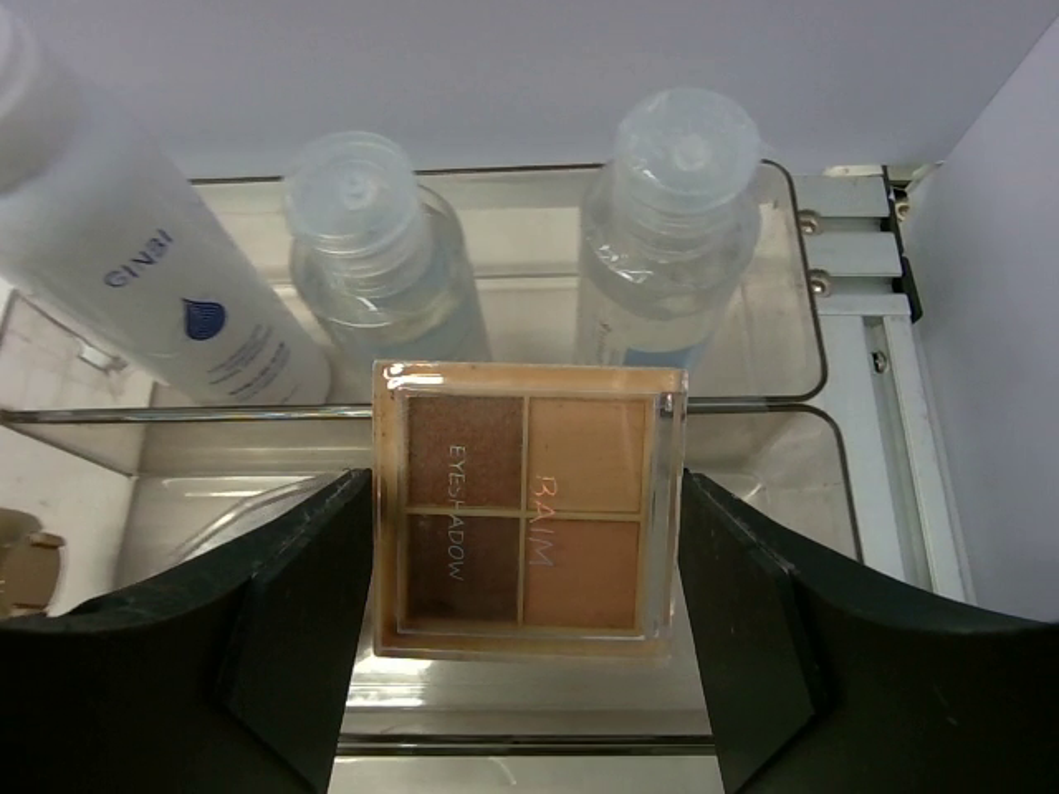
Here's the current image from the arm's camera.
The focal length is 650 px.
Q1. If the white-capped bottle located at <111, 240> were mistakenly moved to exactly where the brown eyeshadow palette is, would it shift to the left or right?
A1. Right.

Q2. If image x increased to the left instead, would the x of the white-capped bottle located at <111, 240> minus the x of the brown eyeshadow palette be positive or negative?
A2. Positive.

